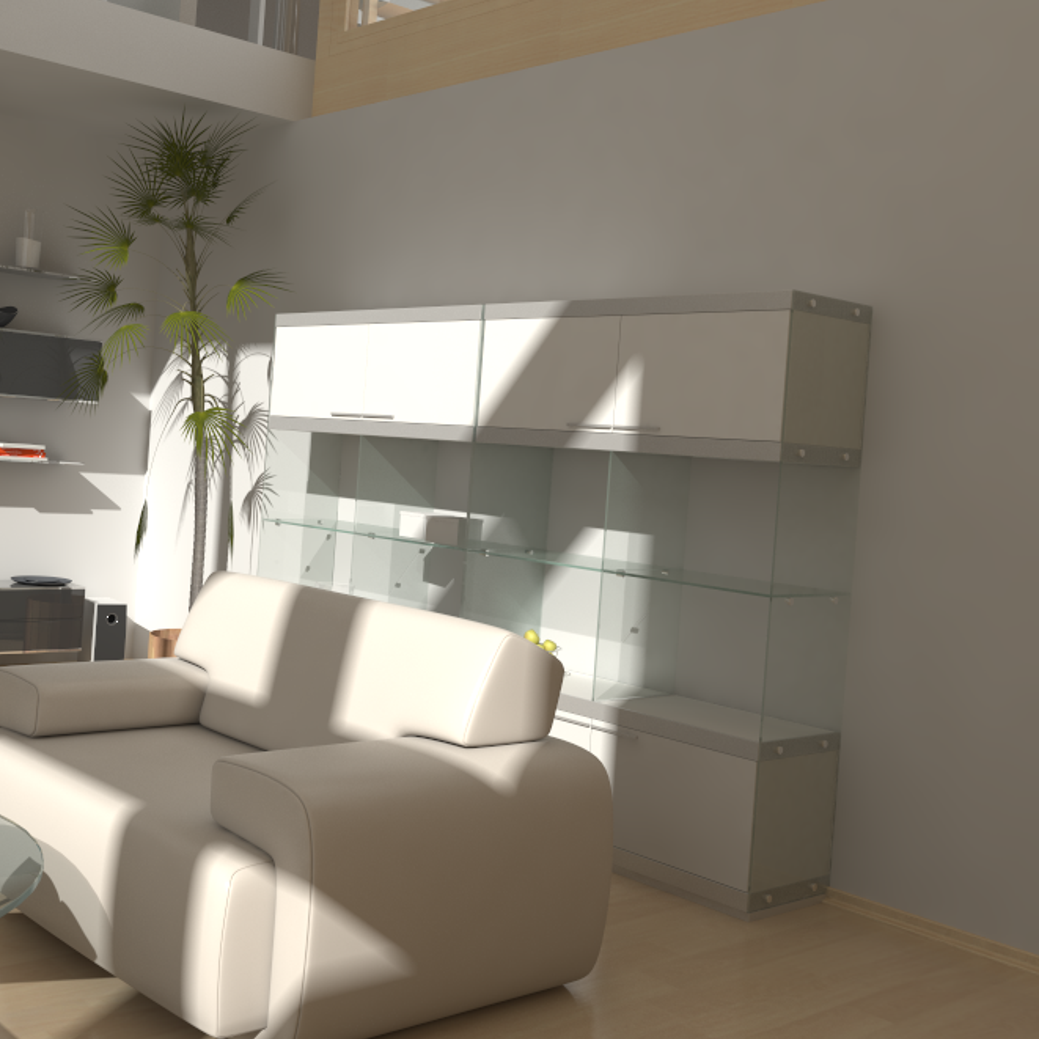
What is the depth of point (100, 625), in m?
6.882
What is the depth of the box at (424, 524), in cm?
523.0
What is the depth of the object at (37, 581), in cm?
676.2
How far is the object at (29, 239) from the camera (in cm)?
669.2
